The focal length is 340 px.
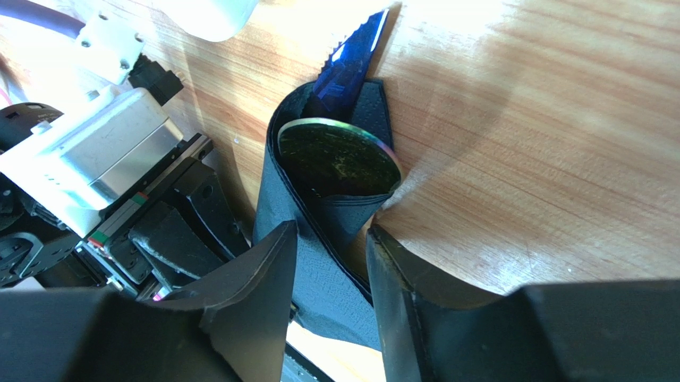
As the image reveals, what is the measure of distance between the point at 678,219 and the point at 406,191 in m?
0.071

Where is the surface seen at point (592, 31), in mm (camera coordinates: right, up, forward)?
(51, 32, 68)

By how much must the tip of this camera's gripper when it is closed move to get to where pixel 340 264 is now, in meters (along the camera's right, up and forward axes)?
(0.003, -0.017, 0.008)

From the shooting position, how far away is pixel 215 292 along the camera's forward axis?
0.250 feet

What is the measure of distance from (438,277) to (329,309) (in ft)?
0.420

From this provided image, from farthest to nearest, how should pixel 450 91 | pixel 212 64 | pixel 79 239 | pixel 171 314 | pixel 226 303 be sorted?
1. pixel 79 239
2. pixel 212 64
3. pixel 450 91
4. pixel 226 303
5. pixel 171 314

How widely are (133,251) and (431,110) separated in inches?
5.96

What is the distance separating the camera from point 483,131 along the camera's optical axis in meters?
0.094

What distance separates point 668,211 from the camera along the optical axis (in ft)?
0.254

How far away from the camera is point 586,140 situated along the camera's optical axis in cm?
7.9

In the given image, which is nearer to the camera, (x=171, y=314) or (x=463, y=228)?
(x=171, y=314)

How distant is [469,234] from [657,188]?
52mm

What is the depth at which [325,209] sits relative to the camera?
14.1 centimetres

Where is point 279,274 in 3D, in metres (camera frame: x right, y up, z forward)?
(-0.018, -0.026, 0.106)

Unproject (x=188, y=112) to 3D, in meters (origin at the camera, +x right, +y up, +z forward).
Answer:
(-0.084, 0.044, 0.195)

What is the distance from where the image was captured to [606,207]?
8.5cm

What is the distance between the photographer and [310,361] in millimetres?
355

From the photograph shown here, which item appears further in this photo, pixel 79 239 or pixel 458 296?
pixel 79 239

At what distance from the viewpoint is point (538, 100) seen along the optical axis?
0.081m

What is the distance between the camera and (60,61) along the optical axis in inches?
11.40

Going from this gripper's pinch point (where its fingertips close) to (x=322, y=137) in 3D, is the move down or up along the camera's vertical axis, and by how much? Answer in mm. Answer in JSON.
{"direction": "up", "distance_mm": 35}

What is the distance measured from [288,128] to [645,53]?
9.5 centimetres

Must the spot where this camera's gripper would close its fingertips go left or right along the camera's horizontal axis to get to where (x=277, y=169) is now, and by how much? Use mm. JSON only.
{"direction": "left", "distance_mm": 22}

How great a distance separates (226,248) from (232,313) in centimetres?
14.6

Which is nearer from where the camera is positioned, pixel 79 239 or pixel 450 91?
pixel 450 91

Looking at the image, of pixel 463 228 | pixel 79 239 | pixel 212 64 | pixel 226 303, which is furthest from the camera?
pixel 79 239

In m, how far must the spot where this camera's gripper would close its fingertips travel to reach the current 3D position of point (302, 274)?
0.052
